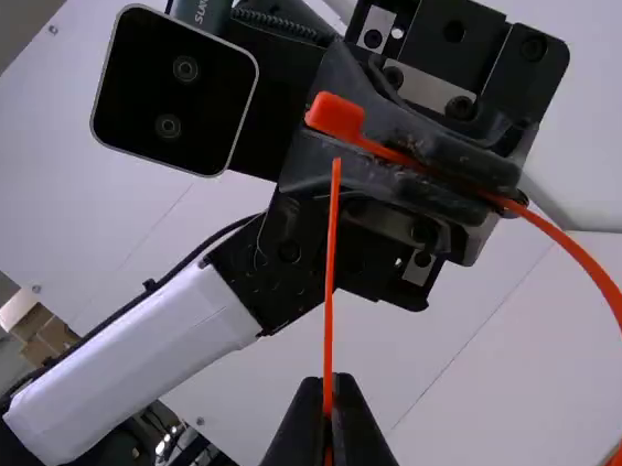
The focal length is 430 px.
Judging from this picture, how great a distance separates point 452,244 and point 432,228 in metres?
0.011

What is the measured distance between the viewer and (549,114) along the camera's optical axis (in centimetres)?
63.0

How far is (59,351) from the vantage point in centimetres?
263.0

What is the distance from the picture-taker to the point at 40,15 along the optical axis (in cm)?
189.6

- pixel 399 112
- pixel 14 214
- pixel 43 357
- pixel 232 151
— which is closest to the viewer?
pixel 399 112

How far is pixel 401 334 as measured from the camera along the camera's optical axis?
2.742 feet

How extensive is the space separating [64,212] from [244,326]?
70.9 centimetres

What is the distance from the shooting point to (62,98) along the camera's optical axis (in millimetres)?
802

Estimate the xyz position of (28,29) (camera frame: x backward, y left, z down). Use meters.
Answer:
(-1.903, 1.209, -0.874)

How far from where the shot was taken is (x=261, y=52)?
0.144m

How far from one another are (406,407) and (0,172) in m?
0.878

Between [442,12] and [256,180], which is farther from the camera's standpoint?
[256,180]

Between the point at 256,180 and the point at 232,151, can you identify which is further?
the point at 256,180

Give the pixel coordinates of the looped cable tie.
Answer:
(333, 258)

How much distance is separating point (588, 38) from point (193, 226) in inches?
26.14

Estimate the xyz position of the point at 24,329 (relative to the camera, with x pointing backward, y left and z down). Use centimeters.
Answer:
(-274.1, 178.5, 60.6)

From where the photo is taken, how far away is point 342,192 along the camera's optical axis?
0.104 metres

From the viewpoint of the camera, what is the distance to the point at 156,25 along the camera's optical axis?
12.4 cm
